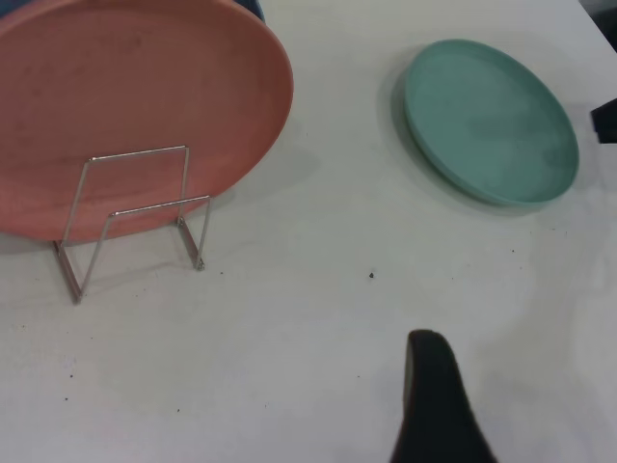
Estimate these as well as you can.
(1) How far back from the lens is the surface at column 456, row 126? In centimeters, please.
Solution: 58.4 cm or so.
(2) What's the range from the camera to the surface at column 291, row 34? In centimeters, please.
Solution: Somewhere near 56.6 cm.
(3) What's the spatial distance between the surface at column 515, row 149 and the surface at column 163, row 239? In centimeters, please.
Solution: About 36.7 cm apart.
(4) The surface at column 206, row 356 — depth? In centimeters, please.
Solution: Close to 39.6 cm.
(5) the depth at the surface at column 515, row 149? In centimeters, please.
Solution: I'd say 59.8 cm.
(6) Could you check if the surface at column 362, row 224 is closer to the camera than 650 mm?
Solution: yes
